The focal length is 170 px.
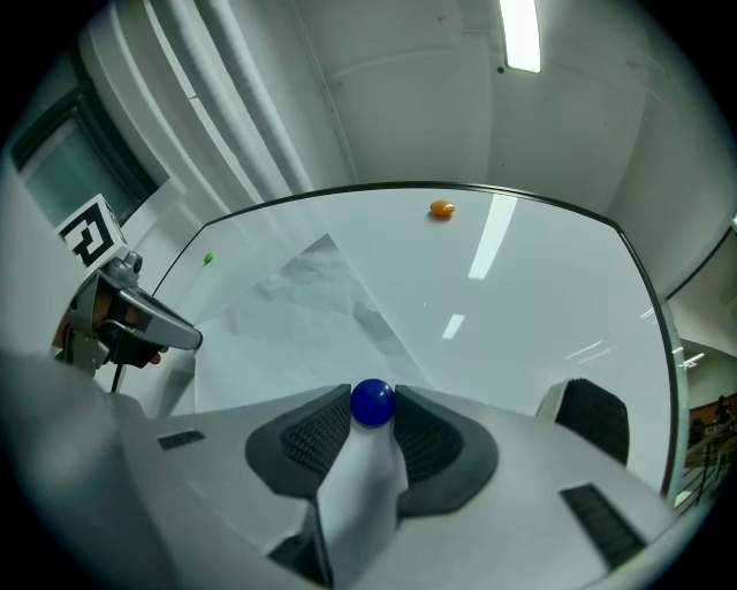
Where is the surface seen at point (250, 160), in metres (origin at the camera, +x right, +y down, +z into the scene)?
(-0.501, -0.565, 0.524)

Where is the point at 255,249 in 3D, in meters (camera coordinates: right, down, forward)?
(-0.197, -0.080, 0.257)

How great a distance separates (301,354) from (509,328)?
0.556 feet

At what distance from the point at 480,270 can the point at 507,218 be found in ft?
0.332

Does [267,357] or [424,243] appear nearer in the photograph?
[267,357]

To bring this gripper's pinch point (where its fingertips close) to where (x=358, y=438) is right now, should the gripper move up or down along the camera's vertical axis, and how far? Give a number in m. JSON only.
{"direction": "down", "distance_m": 0.042}

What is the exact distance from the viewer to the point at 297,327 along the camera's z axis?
153 mm

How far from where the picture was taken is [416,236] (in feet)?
0.602

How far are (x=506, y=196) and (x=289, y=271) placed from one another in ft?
1.032

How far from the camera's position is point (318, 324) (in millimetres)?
150

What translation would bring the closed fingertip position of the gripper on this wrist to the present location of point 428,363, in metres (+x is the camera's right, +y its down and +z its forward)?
(0.047, -0.006, 0.008)

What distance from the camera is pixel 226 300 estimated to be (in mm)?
207

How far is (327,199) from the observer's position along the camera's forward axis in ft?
0.931

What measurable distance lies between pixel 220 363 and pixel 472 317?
0.253m

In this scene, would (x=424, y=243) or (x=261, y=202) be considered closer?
(x=424, y=243)

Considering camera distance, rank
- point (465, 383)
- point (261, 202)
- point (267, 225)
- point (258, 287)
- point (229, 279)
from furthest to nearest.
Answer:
point (261, 202), point (267, 225), point (229, 279), point (258, 287), point (465, 383)

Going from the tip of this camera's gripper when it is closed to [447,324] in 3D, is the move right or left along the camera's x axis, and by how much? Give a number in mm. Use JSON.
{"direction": "right", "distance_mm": 65}

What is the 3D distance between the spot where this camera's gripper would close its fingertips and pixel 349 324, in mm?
49

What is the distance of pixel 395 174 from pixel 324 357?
1.899 m

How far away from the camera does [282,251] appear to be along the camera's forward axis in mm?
229

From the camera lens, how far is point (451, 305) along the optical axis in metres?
0.133

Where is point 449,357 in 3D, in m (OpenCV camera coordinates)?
(0.055, 0.043, 0.113)

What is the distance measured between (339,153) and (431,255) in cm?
179.1

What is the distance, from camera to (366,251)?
0.615ft

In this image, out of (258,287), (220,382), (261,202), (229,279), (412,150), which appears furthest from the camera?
(412,150)

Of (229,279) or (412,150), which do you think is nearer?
(229,279)

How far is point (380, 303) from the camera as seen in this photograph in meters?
0.149
